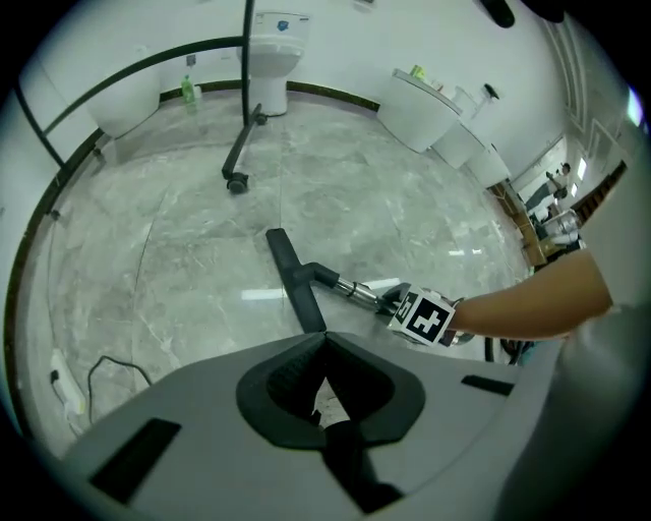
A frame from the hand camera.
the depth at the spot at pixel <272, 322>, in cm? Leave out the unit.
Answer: 31.5
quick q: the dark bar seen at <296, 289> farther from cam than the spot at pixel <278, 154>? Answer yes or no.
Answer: No.
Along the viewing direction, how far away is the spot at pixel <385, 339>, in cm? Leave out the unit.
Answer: 36.6
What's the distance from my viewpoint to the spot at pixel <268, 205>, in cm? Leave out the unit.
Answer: 42.3
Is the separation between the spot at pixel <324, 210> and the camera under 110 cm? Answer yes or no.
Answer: Yes.
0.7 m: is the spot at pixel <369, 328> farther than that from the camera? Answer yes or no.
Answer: No.
